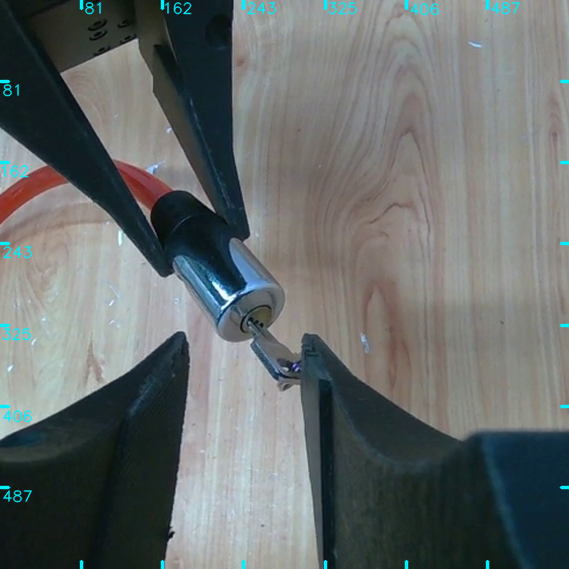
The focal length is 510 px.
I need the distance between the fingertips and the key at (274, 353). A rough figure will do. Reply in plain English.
About 1 cm straight-line.
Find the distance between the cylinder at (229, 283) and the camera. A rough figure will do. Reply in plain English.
15 cm from the camera.
